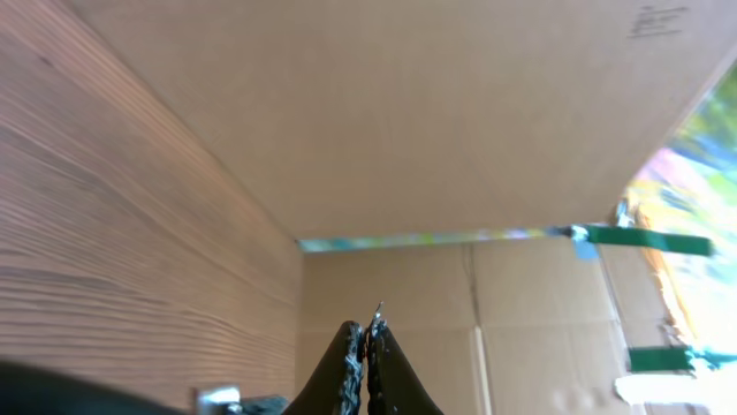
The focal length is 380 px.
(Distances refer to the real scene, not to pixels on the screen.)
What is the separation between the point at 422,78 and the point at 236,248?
0.440 metres

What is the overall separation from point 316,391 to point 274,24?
447 mm

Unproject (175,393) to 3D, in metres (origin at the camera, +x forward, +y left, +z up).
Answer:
(0.493, 0.258, -0.246)

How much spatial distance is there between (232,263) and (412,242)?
48.9 centimetres

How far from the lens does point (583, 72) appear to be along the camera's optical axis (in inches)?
19.06

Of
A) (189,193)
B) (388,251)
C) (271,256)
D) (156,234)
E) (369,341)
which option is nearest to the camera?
(369,341)

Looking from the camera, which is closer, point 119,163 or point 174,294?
point 119,163

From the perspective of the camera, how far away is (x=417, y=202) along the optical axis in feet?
2.619

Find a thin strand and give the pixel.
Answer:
[378, 311]

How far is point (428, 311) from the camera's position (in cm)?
91.6

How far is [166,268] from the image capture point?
0.497m

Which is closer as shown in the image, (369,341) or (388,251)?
(369,341)

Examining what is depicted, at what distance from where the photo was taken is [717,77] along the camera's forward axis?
49.3 cm

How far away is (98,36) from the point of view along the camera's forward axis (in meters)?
0.422

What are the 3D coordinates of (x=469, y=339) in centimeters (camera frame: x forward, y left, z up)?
(87.1, -23.2, -30.6)

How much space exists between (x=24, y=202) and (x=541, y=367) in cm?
91.1

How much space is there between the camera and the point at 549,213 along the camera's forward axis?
2.777ft

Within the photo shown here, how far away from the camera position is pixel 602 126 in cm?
57.8
